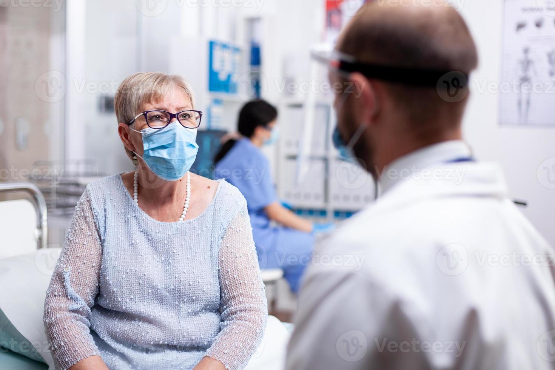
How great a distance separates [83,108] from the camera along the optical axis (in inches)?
130

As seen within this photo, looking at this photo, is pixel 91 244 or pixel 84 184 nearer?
pixel 91 244

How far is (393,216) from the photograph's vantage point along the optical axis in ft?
2.06

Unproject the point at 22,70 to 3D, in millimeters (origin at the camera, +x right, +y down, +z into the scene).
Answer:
(-1501, -674, 2980)

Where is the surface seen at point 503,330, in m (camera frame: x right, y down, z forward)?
(0.27, 0.17, 0.60)

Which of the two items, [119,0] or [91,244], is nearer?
[91,244]

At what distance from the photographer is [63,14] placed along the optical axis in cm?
316

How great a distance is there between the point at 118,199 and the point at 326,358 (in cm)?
90

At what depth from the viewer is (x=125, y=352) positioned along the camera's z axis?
126 cm

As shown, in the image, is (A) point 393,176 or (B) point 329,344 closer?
(B) point 329,344

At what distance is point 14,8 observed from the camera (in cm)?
292

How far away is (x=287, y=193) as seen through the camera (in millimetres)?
3707

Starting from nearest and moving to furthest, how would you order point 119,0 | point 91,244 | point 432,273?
point 432,273 < point 91,244 < point 119,0

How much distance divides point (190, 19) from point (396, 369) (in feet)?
11.7

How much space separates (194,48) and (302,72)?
2.75 ft

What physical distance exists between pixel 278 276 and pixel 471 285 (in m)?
2.14

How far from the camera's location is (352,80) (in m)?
0.71

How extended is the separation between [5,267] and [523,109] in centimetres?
294

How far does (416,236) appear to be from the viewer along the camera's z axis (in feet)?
1.98

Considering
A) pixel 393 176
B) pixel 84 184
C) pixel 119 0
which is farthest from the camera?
pixel 119 0

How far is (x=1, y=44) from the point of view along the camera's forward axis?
2.87 metres

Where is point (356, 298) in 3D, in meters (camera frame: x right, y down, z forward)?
(0.09, 0.13, 0.59)

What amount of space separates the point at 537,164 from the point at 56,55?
308 cm
